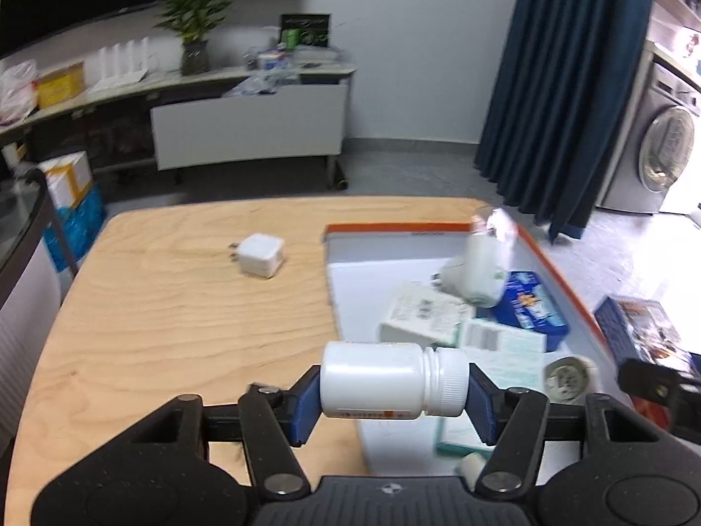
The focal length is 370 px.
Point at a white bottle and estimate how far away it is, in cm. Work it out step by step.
Location: (402, 380)
Endpoints: (320, 379), (468, 382)
Apparent size = √((468 − 320)² + (382 − 379)²) = 148 px
True size ≈ 5.4 cm
Distance = focal length × true size ÷ apparent size = 370 × 5.4 ÷ 148 = 13.5 cm
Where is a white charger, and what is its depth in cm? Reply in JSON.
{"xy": [259, 256], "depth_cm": 34.9}
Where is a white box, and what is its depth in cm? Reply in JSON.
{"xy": [424, 316], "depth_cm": 32.0}
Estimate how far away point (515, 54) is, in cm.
126.8
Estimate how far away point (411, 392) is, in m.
0.131
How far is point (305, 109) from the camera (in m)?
1.002
